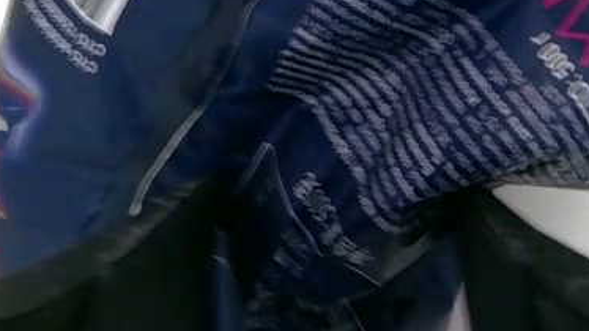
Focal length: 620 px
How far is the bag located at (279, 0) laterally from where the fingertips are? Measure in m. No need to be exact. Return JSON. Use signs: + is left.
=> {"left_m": 0.01}
